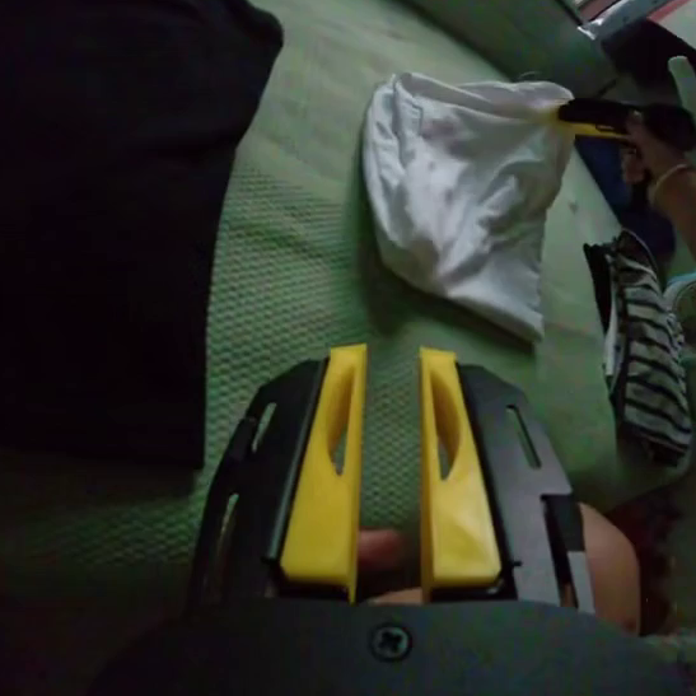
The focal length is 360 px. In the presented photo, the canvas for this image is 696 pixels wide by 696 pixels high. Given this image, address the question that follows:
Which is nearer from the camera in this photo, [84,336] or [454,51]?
[84,336]

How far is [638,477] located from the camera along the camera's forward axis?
53.5 centimetres

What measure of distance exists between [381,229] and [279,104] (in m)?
0.207

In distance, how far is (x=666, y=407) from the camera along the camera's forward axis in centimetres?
48.8

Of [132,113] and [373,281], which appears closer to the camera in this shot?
[132,113]

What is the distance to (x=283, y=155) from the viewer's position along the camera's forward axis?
13.66 inches

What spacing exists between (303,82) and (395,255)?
29.8 cm

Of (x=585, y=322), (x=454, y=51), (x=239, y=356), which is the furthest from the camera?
(x=454, y=51)

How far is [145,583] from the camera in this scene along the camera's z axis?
198mm

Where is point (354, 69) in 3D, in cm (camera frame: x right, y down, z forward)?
(-0.5, -47.2, 50.7)

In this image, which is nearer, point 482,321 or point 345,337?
point 345,337

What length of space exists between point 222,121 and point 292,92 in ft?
0.660

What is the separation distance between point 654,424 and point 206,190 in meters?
0.737

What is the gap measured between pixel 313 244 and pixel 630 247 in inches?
26.30

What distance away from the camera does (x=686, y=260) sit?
109.9cm

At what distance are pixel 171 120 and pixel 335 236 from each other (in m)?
0.187

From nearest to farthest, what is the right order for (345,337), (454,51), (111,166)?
(111,166) → (345,337) → (454,51)

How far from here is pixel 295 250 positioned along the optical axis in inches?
12.76

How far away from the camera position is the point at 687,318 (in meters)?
0.822

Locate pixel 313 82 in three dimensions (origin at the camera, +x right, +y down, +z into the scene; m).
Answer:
(-0.059, -0.369, 0.425)

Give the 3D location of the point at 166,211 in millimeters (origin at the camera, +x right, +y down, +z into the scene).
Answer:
(-122, -90, 215)

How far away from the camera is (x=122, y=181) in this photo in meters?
0.184

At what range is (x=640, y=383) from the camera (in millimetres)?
487
